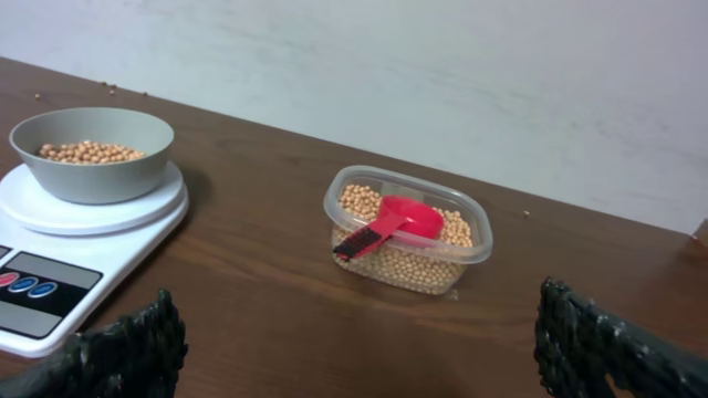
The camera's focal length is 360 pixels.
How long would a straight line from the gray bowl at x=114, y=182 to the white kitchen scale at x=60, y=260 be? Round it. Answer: ~0.07 m.
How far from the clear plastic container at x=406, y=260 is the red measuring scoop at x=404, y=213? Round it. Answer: ~0.07 m.
